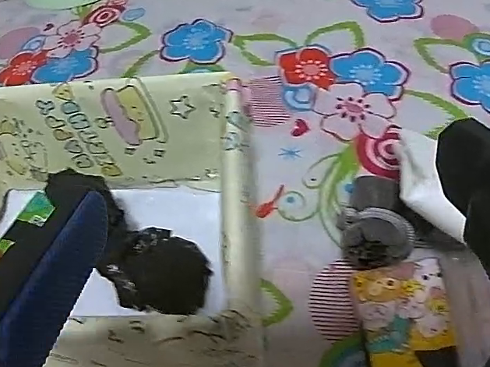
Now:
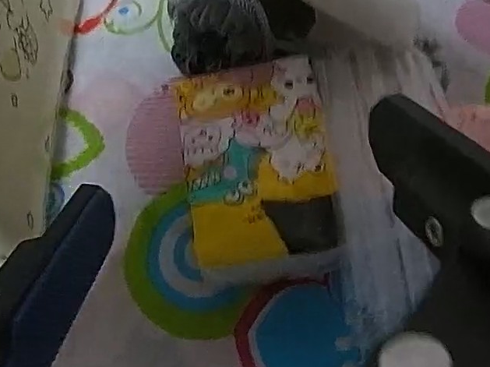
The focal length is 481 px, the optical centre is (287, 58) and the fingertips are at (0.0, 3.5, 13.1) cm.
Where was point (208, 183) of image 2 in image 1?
[381, 340]
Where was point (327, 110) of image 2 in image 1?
[449, 294]
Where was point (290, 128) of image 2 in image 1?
[427, 306]
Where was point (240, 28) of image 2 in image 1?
[397, 242]
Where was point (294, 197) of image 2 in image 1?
[432, 348]
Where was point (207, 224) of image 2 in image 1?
[381, 364]
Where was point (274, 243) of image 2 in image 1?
out of view
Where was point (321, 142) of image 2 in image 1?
[447, 315]
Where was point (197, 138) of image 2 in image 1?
[373, 313]
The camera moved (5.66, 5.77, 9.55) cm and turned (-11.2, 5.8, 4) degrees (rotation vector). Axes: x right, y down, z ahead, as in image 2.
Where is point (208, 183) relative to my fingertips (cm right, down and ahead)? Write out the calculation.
In image 1: (381, 340)
Lens distortion: too large to triangulate
Depth ≈ 13.8 cm
Right of the camera = (x − centre x) × depth / focal length = (208 − 287) × 13.8 / 481 = -2.3 cm
Down from the camera = (y − centre y) × depth / focal length = (183 − 58) × 13.8 / 481 = 3.6 cm
From the fingertips = (right, down, depth) − fingertips = (-2.3, 3.6, 13.8) − (0.0, 3.5, 13.1) = (-2.3, 0.1, 0.7) cm
Would closing now pinch that exact spot? maybe
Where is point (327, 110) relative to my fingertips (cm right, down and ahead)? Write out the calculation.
In image 1: (449, 294)
Lens distortion: too large to triangulate
Depth ≈ 15.3 cm
Right of the camera = (x − centre x) × depth / focal length = (327 − 287) × 15.3 / 481 = 1.3 cm
Down from the camera = (y − centre y) × depth / focal length = (110 − 58) × 15.3 / 481 = 1.7 cm
From the fingertips = (right, down, depth) − fingertips = (1.3, 1.7, 15.3) − (0.0, 3.5, 13.1) = (1.3, -1.8, 2.2) cm
Would closing now pinch that exact spot? no
